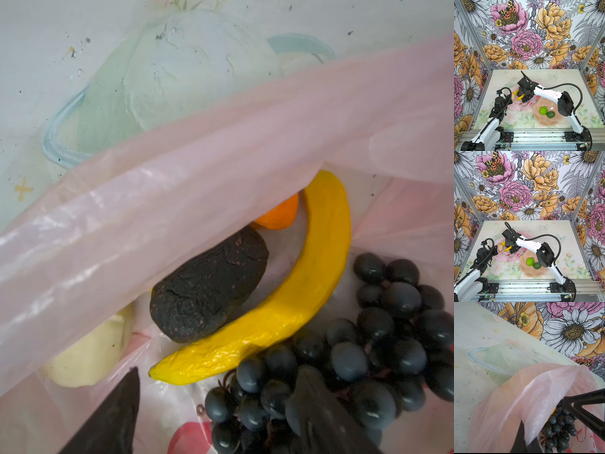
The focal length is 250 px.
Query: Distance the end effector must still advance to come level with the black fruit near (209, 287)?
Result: 6.3 cm.
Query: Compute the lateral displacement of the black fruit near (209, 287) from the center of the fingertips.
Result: Left by 0.4 cm.
